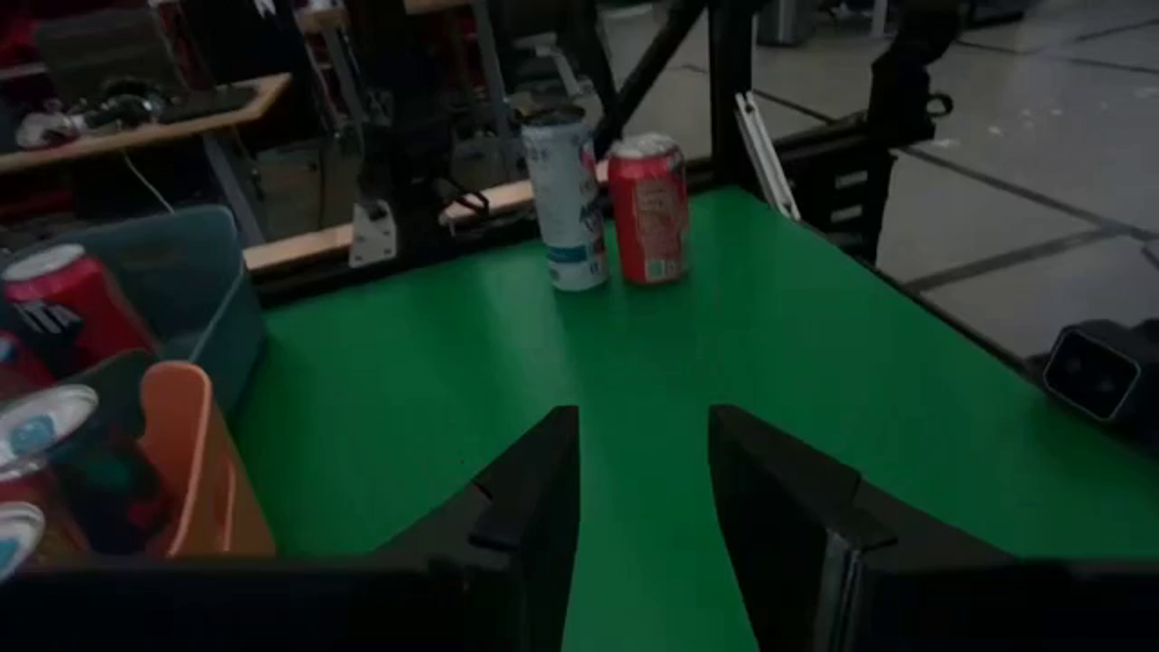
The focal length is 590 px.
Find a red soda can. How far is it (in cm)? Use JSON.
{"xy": [645, 163], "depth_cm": 46.6}
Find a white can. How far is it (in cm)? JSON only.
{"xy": [556, 134], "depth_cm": 46.9}
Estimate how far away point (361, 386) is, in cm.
46.6
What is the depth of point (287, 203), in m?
3.158
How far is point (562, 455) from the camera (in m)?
0.083
